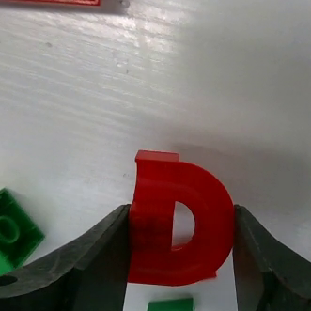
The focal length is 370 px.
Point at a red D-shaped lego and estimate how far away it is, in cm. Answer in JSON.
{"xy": [161, 246], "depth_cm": 14.0}
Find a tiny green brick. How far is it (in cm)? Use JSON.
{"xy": [170, 310], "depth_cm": 18.5}
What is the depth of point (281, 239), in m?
0.179
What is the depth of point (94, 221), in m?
0.179
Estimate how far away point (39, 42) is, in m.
0.154
